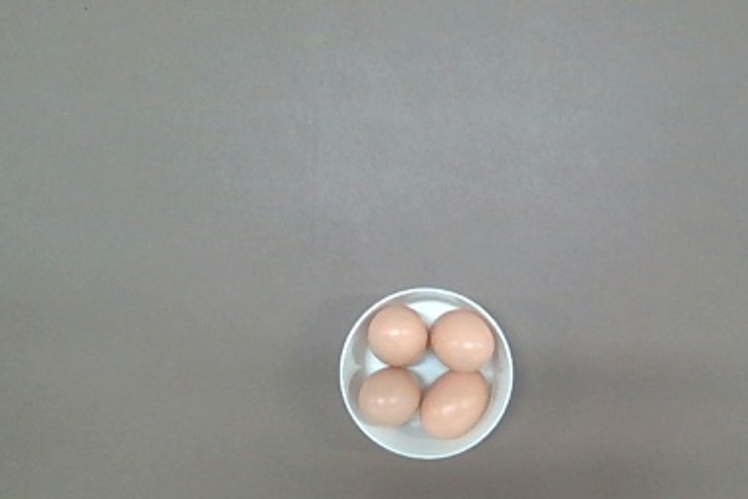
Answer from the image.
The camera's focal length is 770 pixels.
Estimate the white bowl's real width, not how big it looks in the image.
0.119 m
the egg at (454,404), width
0.044 m
